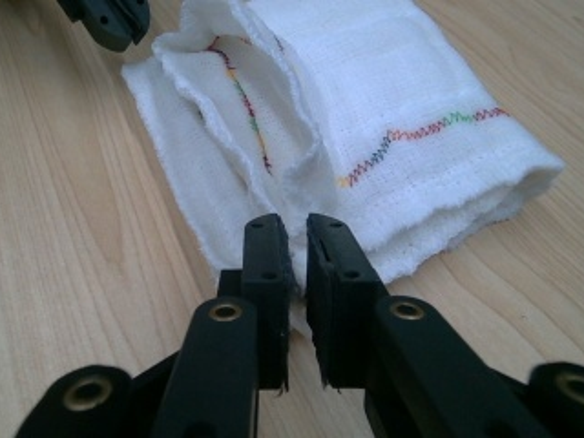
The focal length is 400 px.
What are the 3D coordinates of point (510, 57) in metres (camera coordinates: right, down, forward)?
(0.120, -0.089, 0.228)

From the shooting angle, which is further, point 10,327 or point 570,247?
point 570,247

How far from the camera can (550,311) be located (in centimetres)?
14.9

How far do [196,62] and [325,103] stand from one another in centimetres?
5.4

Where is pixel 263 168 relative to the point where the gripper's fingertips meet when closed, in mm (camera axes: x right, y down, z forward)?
(-8, -21, 4)

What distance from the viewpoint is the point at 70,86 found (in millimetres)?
175

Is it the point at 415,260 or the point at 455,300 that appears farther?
the point at 455,300

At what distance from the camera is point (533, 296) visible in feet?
0.495

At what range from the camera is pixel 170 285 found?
0.133m

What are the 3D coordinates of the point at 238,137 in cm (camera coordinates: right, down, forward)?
(-1.8, -2.6, 12.7)

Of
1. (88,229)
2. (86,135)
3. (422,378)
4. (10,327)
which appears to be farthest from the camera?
(86,135)

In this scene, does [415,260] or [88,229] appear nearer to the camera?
[415,260]

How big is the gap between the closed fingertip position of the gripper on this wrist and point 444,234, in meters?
0.048

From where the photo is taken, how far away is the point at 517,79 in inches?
8.59

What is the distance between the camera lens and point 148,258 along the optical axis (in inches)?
5.41

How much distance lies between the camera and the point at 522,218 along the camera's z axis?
0.169 meters

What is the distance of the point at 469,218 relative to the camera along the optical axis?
12.8 centimetres

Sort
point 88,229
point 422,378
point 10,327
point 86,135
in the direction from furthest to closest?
point 86,135, point 88,229, point 10,327, point 422,378

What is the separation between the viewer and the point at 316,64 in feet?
0.516

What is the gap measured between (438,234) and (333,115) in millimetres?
53

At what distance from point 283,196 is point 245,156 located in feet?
0.063

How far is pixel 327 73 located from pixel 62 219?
0.114 m

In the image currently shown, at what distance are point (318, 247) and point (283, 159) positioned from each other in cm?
4.3

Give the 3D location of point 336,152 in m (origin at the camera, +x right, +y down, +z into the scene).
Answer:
(0.014, -0.021, 0.127)

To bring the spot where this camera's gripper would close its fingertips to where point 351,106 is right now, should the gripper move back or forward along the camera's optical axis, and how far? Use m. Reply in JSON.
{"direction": "forward", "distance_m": 0.030}

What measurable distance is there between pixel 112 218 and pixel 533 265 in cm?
16.0

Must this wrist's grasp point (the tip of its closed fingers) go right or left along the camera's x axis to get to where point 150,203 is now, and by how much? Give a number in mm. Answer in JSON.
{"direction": "left", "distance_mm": 54}
